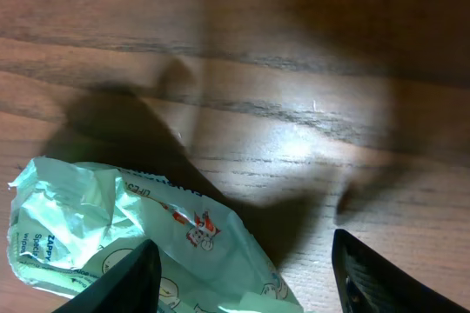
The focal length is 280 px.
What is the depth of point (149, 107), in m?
0.090
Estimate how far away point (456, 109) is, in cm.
6.7
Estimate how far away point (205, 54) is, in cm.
7.4
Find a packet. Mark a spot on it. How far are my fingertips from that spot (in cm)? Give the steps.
Where the fingertips would meet: at (237, 258), depth ≈ 9.5 cm
Packet: at (137, 227), depth ≈ 8.9 cm
Ahead = object depth − fingertip depth = 8.9 − 9.5 = -0.6 cm
Right of the fingertips ≈ -3.2 cm
Down from the fingertips ≈ -1.2 cm
Straight-line distance = √(ahead² + right² + down²) = √((-0.6)² + (-3.2)² + (-1.2)²) = 3.5 cm
